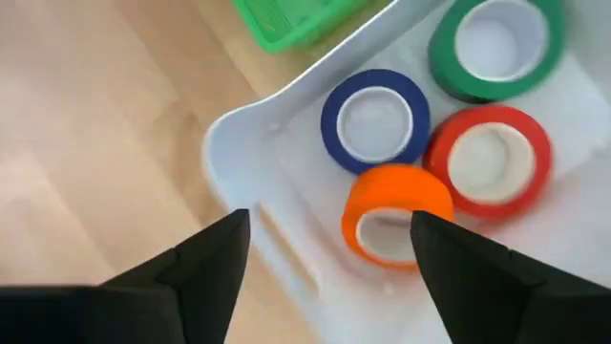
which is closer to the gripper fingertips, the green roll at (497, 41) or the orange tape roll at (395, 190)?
the orange tape roll

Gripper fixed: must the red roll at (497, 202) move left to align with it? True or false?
true

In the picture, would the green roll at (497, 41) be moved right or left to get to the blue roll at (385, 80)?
left

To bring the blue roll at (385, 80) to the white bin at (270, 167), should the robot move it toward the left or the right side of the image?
left

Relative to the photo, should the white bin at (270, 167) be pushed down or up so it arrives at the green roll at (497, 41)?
up

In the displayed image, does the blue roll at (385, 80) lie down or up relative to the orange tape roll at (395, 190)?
up

